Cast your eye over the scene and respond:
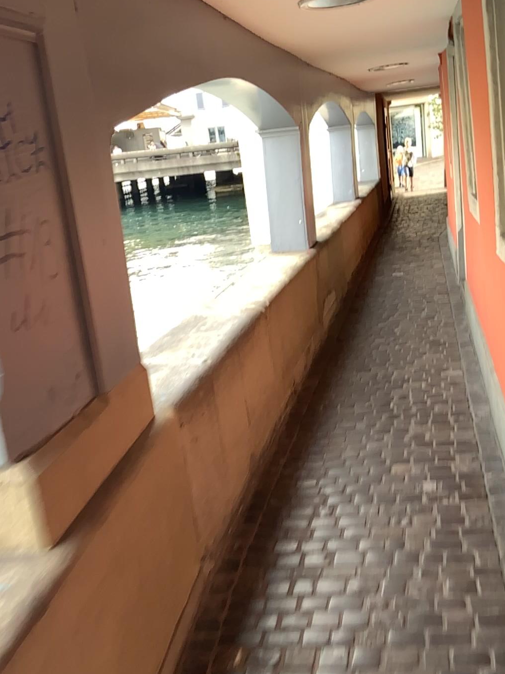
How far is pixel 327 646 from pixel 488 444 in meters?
1.30

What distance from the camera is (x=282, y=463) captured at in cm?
375

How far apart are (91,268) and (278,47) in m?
3.00

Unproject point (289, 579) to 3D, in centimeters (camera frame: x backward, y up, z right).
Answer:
(-274, -84, 13)

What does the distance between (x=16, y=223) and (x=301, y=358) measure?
311 cm

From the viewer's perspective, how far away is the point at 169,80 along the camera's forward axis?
298 centimetres

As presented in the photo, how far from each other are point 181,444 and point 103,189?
2.94 ft

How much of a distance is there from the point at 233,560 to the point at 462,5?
2.50 metres

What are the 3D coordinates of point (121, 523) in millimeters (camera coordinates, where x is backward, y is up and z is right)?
(-2055, -481, -339)

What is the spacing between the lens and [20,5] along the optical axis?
5.97 ft

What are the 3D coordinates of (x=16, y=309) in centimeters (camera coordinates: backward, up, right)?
(-177, 6, -52)

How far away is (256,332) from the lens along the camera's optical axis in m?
3.90

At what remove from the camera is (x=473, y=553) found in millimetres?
2744

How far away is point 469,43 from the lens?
3520 mm

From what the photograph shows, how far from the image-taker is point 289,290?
15.5 ft

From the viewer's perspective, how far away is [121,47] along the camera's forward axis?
2507 mm

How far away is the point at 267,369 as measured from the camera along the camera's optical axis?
13.2 ft

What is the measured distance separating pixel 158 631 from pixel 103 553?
19.8 inches
